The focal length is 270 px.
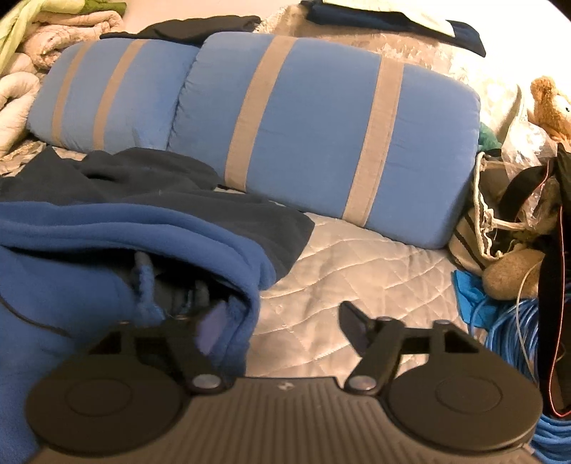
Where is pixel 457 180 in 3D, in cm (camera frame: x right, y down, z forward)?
(28.8, -10.4, 36.7)

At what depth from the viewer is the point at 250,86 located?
0.410m

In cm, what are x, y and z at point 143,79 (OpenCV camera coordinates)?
(-30.9, -36.1, 44.7)

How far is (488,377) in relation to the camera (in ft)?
0.155

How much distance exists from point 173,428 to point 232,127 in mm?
464

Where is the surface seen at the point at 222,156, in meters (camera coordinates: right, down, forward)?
(-0.110, -0.154, 0.449)

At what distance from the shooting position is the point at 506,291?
270mm

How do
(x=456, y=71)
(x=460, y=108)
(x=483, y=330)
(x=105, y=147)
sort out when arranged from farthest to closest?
(x=105, y=147) > (x=456, y=71) > (x=460, y=108) > (x=483, y=330)

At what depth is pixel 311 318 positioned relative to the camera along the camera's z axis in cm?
24.8

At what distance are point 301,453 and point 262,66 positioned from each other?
1.671 feet

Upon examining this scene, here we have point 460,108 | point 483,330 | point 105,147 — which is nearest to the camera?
point 483,330

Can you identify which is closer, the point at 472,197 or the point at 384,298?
the point at 384,298

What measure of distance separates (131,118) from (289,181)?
375 mm

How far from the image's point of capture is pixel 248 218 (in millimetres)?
317

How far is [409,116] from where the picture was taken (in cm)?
36.5

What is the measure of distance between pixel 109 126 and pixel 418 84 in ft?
2.091

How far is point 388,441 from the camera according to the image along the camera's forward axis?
3.7 centimetres

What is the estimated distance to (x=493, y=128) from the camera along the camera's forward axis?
42.2 cm

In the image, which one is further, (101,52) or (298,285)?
(101,52)

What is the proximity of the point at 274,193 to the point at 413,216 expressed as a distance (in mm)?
237

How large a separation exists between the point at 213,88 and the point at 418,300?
0.485 metres

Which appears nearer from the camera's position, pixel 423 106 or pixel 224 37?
pixel 423 106

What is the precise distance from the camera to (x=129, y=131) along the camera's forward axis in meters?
0.466
